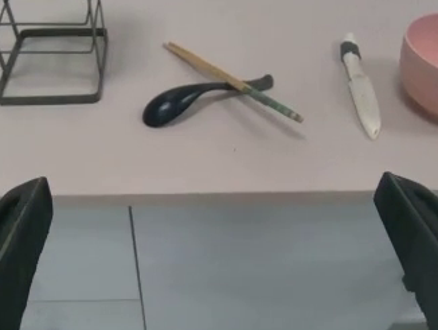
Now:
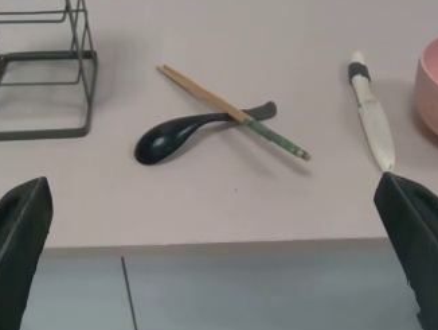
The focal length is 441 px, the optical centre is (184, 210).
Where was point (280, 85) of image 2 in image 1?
[276, 59]
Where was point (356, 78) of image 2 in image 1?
[347, 56]
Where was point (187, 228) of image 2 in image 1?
[190, 179]
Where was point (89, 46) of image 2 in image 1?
[101, 23]
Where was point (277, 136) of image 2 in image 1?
[273, 102]
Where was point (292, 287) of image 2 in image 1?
[285, 244]
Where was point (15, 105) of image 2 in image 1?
[33, 75]
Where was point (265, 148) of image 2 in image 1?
[262, 115]
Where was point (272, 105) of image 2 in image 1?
[269, 78]
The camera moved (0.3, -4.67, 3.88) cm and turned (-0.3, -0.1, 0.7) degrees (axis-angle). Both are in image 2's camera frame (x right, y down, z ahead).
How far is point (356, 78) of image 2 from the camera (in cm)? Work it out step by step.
Match in image 1: (347, 56)
Lens distortion: small
Corrected for the turn = (347, 56) rotated by (0.3, 0.1, -0.7) degrees = (346, 51)
Parallax in y = 51 − 78 = -27 px
Pixels from centre = 51 − 210 = -159 px
Depth = (focal length × move down − pixels from centre × move ahead) ÷ parallax = (441 × (-4.67) − (-159) × 3.88) ÷ (-27) = (-2059.47 − (-616.92)) ÷ (-27) = -1442.55 ÷ (-27) = 53.4 cm
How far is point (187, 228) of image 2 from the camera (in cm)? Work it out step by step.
Match in image 1: (190, 179)
Lens distortion: small
Corrected for the turn = (190, 179) rotated by (0.3, 0.1, -0.7) degrees = (190, 177)
Parallax in y = 177 − 228 = -51 px
Pixels from centre = 177 − 210 = -33 px
Depth = (focal length × move down − pixels from centre × move ahead) ÷ parallax = (441 × (-4.67) − (-33) × 3.88) ÷ (-51) = (-2059.47 − (-128.04)) ÷ (-51) = -1931.43 ÷ (-51) = 37.9 cm
